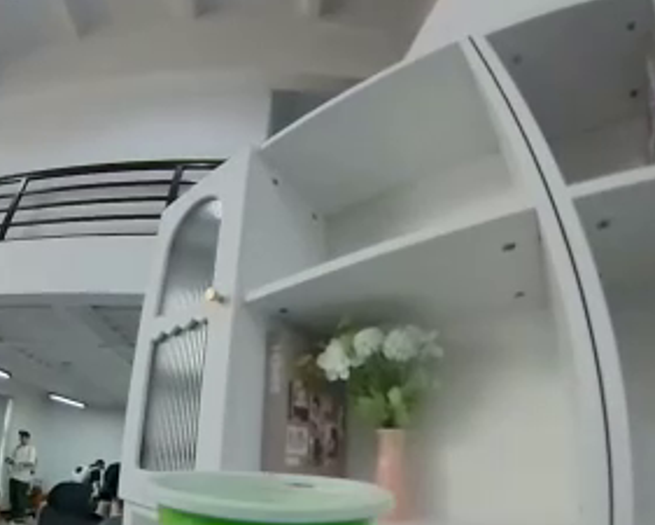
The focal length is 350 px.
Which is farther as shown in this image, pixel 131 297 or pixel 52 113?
pixel 52 113

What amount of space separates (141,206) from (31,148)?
179.9 centimetres

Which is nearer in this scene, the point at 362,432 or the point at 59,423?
the point at 362,432

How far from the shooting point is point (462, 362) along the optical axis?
52.4cm

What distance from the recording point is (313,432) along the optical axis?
49.3 cm

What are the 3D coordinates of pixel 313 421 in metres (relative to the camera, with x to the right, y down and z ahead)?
(-0.017, 0.241, 0.502)

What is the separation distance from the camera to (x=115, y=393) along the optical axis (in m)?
4.709

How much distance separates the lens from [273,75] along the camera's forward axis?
12.048 ft

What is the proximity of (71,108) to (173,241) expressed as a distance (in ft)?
12.793

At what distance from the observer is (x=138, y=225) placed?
253.4cm

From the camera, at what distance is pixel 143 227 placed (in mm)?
2526

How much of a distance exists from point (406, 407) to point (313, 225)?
17.47 inches

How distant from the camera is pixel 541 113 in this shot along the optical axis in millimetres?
570

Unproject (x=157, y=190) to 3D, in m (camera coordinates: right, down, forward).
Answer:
(-1.366, -0.647, 2.749)

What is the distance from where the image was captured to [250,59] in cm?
363.1

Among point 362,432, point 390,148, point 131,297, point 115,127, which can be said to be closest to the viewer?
point 362,432

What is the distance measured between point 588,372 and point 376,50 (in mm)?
4307

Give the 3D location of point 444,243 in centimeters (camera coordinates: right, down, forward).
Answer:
(12.6, -2.3, 39.0)

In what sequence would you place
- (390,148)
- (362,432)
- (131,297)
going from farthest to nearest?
(131,297) → (390,148) → (362,432)

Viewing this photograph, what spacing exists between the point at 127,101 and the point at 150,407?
388.9 cm

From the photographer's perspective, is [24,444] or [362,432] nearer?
[362,432]

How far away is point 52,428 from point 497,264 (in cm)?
737.2

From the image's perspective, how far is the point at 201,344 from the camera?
511mm
